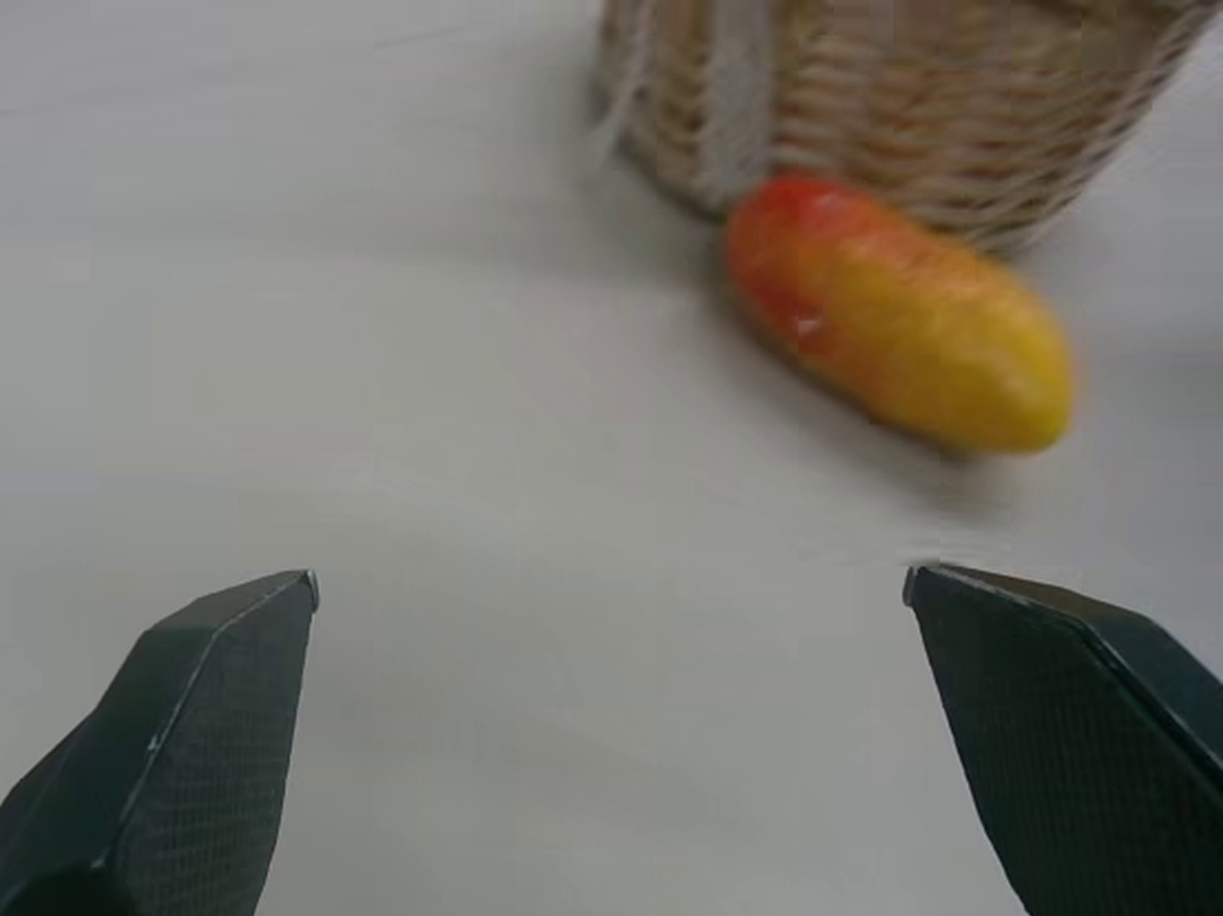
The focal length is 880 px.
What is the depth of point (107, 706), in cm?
6.6
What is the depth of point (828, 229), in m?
0.254
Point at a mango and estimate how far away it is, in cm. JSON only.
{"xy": [899, 317], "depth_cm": 23.5}
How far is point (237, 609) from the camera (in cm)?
8.0
